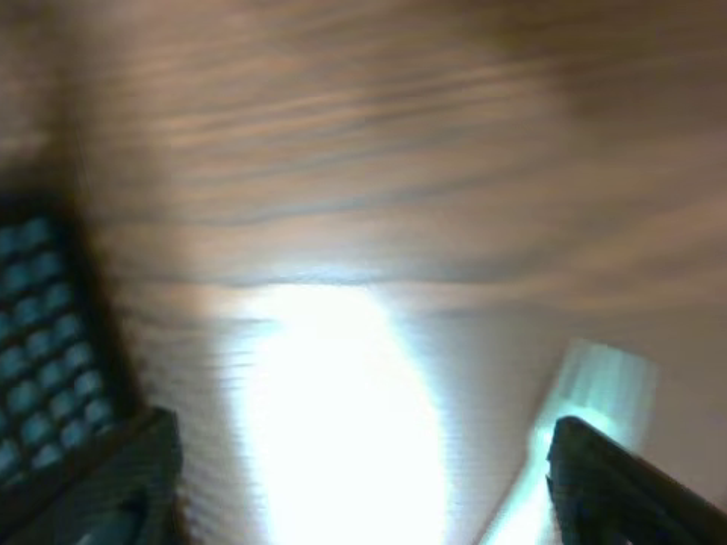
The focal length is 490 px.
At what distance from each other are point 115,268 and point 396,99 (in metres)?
0.133

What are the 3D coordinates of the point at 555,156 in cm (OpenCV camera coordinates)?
(6.6, -4.0, 16.8)

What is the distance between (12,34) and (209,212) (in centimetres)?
9.7

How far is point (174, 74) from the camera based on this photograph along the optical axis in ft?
0.579

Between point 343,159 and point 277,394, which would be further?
point 277,394

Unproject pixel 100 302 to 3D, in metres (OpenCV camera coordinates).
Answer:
(-0.110, 0.012, 0.204)

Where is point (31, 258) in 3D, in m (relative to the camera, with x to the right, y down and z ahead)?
(-0.115, -0.005, 0.168)

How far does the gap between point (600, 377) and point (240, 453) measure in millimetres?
157

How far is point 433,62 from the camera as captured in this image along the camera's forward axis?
164 mm

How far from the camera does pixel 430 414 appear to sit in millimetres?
204

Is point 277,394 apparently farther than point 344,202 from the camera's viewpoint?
Yes

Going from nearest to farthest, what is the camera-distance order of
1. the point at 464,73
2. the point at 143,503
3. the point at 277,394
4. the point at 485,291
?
the point at 143,503 → the point at 464,73 → the point at 485,291 → the point at 277,394

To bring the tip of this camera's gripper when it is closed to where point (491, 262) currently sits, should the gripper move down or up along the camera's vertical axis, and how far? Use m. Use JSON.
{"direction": "up", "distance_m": 0.038}

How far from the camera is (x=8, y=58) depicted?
18.3 centimetres

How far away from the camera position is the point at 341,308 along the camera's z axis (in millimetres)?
195

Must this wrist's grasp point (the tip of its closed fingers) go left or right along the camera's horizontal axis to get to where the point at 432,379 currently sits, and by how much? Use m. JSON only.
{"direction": "right", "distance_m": 0.029}

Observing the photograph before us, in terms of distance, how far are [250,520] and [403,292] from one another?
0.451 feet

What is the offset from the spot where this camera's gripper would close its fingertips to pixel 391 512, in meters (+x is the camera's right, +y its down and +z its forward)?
(0.013, 0.074, 0.127)

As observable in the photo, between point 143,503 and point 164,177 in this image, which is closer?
point 143,503

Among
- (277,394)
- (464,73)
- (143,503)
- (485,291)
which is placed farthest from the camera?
(277,394)

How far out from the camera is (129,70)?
17.8cm

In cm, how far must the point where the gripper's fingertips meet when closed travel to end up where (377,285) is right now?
10.0

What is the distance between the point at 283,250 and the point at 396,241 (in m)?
0.044

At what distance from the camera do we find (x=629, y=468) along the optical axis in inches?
2.80

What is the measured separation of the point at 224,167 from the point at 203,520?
171mm

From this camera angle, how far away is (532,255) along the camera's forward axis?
0.179 m

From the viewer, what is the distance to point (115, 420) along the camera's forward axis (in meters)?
0.202
